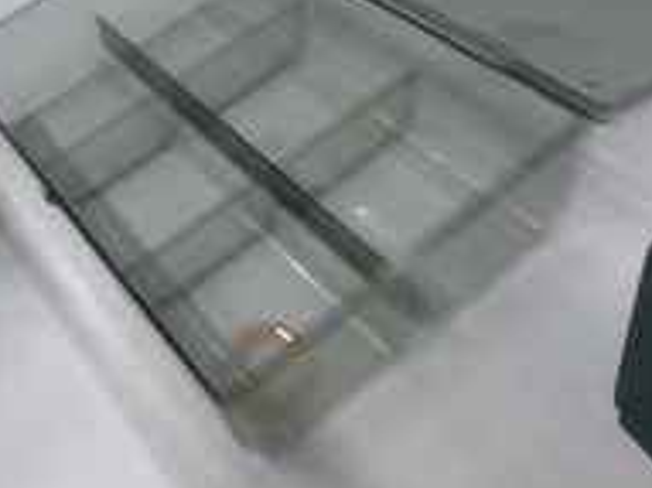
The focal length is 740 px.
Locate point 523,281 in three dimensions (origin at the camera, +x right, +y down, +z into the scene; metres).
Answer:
(0.056, 0.011, 0.231)

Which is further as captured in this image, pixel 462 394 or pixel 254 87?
pixel 254 87

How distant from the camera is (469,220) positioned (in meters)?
0.192

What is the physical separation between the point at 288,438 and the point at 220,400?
4.6 centimetres

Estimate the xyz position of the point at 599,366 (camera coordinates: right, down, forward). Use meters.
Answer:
(0.071, 0.033, 0.214)

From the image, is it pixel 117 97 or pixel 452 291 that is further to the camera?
pixel 117 97

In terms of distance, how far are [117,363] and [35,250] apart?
5.9 centimetres

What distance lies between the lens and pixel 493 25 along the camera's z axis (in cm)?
29.6

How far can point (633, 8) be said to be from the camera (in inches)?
11.53

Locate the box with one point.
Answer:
(288,141)

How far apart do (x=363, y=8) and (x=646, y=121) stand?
99mm

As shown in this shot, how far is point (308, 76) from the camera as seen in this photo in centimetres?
28.8

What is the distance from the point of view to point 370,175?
0.257m

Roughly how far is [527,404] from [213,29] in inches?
7.70

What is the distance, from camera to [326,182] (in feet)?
0.825

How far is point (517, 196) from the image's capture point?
0.664 ft

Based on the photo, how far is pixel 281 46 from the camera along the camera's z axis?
284mm

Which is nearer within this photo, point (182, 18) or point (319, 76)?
point (319, 76)
